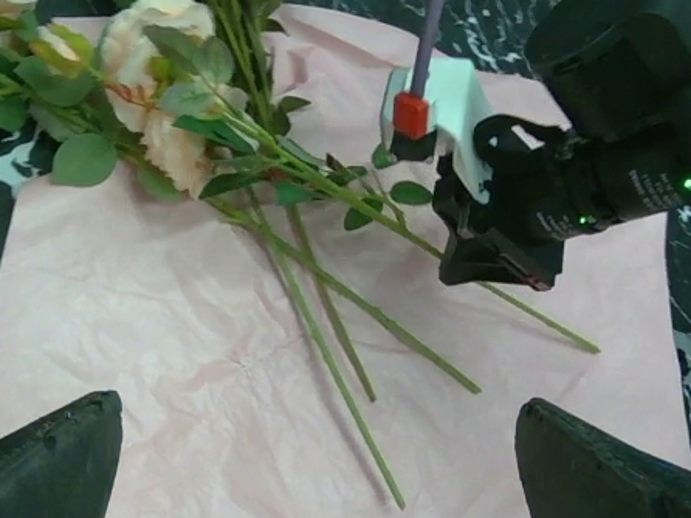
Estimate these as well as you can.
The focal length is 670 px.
Counting the green leaf at (84, 157) and the stem at (295, 213), how many lie further left in the image than the stem at (295, 213): none or one?
=> One.
If a tool sweeps the green leaf at (84, 157) rightward in the camera image, does the green leaf at (84, 157) get closer to the stem at (295, 213)?
=> Yes.
